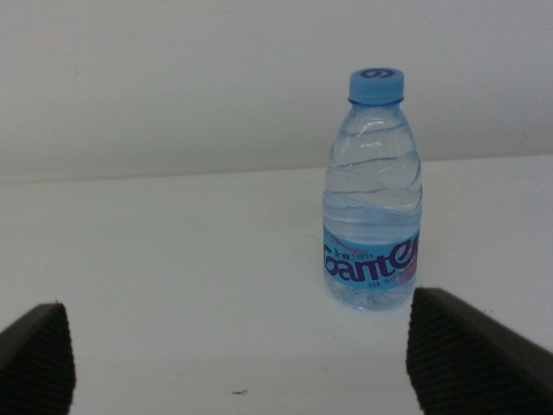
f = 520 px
Counting only the direction the gripper points, the blue cap is ahead of the jaw tips by 22 cm.
Moving straight along its axis, the tool tip reaches the level of the bottle after 21 cm.
Along its own axes, the gripper should go toward the blue cap by 9 cm right and 4 cm up.
The horizontal offset in the image from the tool tip to the bottle is 9 cm right.
